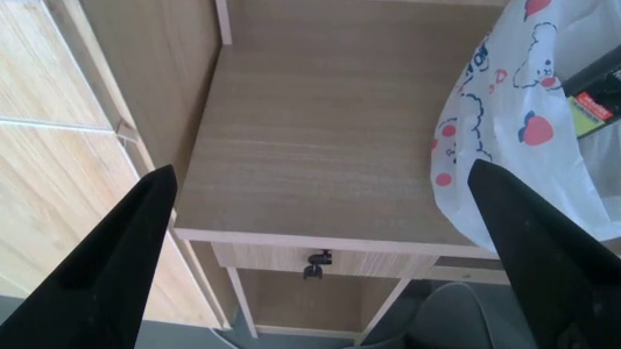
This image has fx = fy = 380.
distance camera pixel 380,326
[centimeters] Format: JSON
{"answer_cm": 107.1}
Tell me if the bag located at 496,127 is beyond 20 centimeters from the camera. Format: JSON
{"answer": true}
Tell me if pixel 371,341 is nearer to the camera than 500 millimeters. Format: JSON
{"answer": false}
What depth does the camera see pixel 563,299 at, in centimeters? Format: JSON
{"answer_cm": 9.0}
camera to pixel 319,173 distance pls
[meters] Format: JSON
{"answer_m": 0.481}
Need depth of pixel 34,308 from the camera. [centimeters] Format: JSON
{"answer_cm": 7.1}
